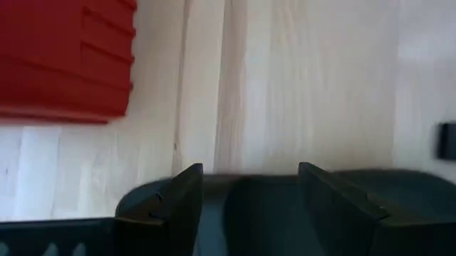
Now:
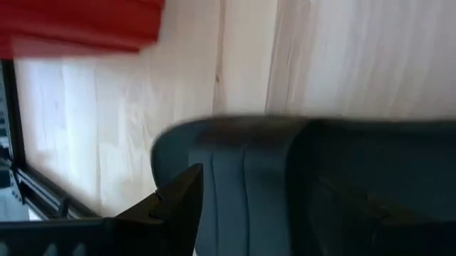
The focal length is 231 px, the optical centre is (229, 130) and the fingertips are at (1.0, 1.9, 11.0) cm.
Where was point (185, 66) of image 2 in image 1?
[148, 136]
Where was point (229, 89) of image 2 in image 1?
[185, 155]
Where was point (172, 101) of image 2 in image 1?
[136, 164]
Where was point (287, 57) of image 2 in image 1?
[227, 132]
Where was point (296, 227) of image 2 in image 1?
out of view
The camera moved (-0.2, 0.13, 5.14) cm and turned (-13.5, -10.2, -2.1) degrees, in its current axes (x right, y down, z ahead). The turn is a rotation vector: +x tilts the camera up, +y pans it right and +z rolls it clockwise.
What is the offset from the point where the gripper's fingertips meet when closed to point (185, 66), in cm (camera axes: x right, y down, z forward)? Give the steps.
In image 1: (148, 136)
Lens distortion: small, but the point shifts too little to triangulate reliably
Depth ≈ 20.8 cm
Right of the camera = (x - centre x) * depth / focal length = (185 - 229) * 20.8 / 231 = -4.0 cm
Down from the camera = (y - centre y) * depth / focal length = (66 - 130) * 20.8 / 231 = -5.8 cm
From the fingertips = (right, down, depth) - fingertips = (-4.0, -5.8, 20.8) - (1.0, 1.9, 11.0) = (-5.0, -7.7, 9.8) cm
Between the fingers? no
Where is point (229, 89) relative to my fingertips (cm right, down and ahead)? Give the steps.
In image 1: (185, 155)
Lens distortion: small
Corrected for the turn = (185, 155) rotated by (13.5, 10.2, 2.1) degrees = (227, 99)
Parallax in y = 99 - 89 = 10 px
Pixels from centre = 99 - 130 = -31 px
Depth = (focal length * move down - pixels from centre * move ahead) / parallax = (231 * 0.13 - (-31) * 5.14) / 10 = (30.03 - (-159.34)) / 10 = 189.37 / 10 = 18.9 cm
Right of the camera = (x - centre x) * depth / focal length = (229 - 229) * 18.9 / 231 = 0.0 cm
Down from the camera = (y - centre y) * depth / focal length = (89 - 130) * 18.9 / 231 = -3.4 cm
From the fingertips = (right, down, depth) - fingertips = (0.0, -3.4, 18.9) - (1.0, 1.9, 11.0) = (-1.0, -5.3, 7.9) cm
Between the fingers? no
